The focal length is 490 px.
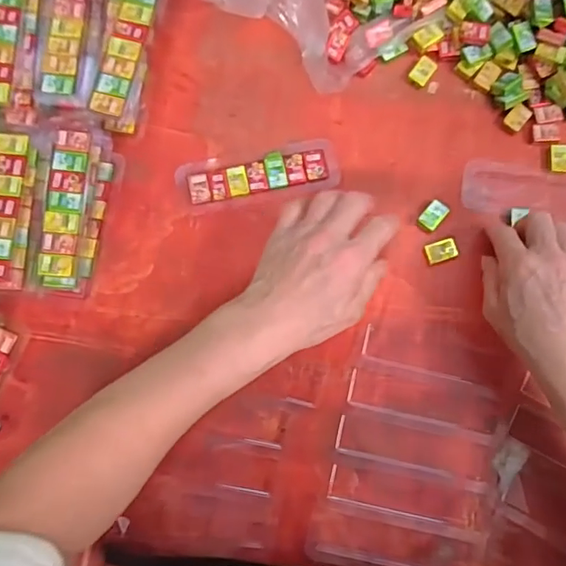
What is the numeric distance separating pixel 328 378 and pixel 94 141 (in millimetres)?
273

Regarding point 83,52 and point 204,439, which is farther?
point 83,52

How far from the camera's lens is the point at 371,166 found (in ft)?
1.45

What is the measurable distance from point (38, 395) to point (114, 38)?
304 millimetres

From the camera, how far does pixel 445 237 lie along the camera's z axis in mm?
422

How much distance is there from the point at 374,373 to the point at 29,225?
305 millimetres

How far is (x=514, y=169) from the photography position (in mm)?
433

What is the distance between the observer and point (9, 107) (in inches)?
17.60

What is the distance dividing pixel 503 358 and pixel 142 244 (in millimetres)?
325

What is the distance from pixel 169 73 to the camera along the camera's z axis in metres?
0.47

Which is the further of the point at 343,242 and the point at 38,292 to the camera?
the point at 38,292

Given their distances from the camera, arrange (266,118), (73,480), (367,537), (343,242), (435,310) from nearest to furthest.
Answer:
1. (73,480)
2. (343,242)
3. (367,537)
4. (435,310)
5. (266,118)

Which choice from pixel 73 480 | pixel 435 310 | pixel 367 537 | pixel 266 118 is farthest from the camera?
pixel 266 118

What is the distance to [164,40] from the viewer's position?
477mm

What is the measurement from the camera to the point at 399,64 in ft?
1.50

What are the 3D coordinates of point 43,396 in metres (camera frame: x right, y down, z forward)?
(-0.194, 0.095, 0.417)

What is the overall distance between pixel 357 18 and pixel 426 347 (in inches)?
12.15

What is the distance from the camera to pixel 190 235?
1.435 feet

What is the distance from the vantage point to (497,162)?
0.43 metres

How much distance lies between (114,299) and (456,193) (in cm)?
31.1

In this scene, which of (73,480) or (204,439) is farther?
(204,439)

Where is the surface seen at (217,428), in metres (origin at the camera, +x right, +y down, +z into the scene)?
(-0.053, 0.121, 0.405)

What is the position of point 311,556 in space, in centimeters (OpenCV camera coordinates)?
(2.3, 21.6, 37.1)
